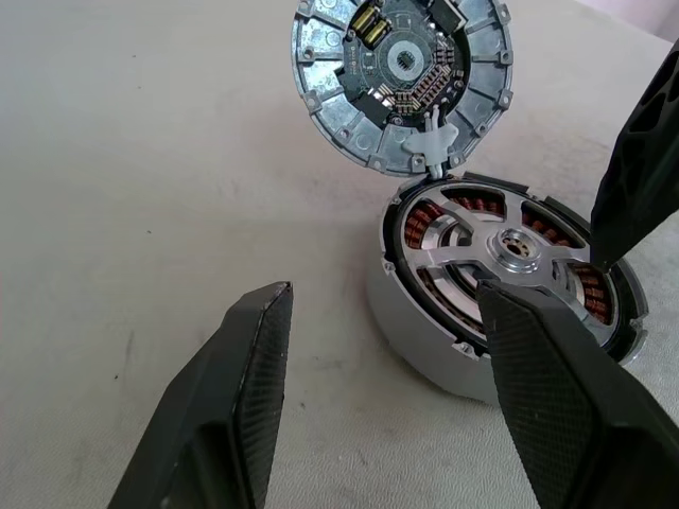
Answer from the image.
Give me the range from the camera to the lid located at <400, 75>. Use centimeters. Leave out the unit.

16.3

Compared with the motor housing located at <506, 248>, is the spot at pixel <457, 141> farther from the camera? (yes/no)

yes

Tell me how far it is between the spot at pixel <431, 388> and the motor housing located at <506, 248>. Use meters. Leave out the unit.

0.055

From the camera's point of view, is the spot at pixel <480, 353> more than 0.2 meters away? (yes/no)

no

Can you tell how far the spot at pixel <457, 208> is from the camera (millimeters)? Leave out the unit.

157

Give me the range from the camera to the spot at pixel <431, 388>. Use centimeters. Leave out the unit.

14.0

